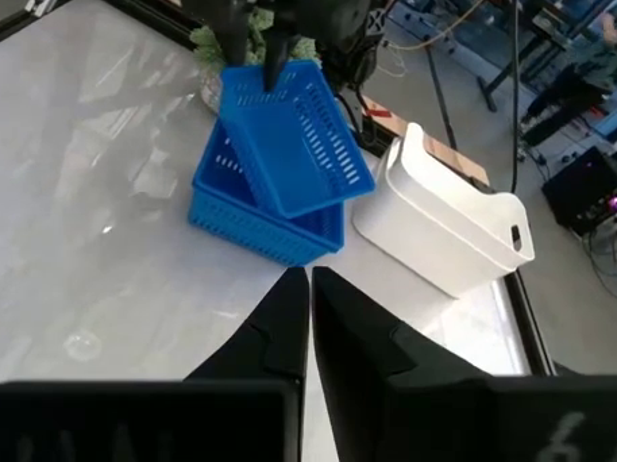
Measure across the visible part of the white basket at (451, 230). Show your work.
True size: about 19.1 cm
Edge pixels: (377, 171), (513, 270)
Size in pixels = sqrt((513 - 377)^2 + (270 - 171)^2) = 168 px
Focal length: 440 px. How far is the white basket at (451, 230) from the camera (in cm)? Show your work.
Depth = focal length * true size / size in pixels = 440 * 19.1 / 168 = 50.0 cm
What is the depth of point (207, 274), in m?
0.397
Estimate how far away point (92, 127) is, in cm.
44.0
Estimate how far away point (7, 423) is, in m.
0.034
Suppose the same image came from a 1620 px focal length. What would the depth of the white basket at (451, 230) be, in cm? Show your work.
Depth = focal length * true size / size in pixels = 1620 * 19.1 / 168 = 184.2 cm
